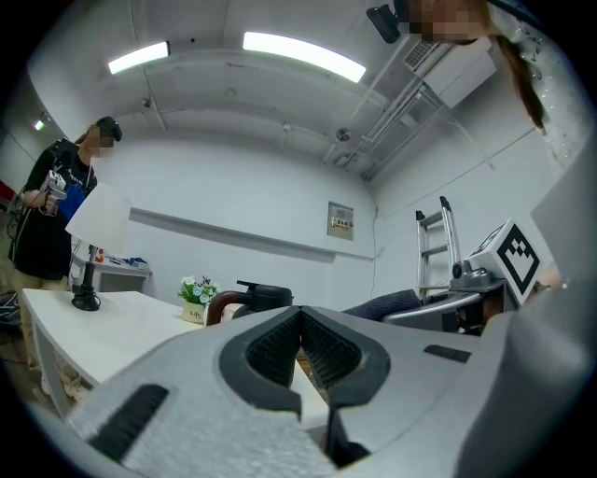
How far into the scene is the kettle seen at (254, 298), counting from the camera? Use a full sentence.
The z-distance from the camera to the kettle seen at (254, 298) is 24.4 cm.
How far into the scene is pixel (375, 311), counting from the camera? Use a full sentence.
The z-distance from the camera to pixel (375, 311) is 12.9 cm.
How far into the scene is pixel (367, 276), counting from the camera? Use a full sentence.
The z-distance from the camera to pixel (367, 276) is 206.9 cm.
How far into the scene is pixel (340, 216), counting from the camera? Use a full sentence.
The z-distance from the camera to pixel (340, 216) is 216.1 cm.
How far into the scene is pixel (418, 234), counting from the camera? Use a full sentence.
The z-distance from the camera to pixel (418, 234) is 136.2 cm.
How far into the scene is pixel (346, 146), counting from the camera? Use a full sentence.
The z-distance from the camera to pixel (346, 146) is 204.3 cm.
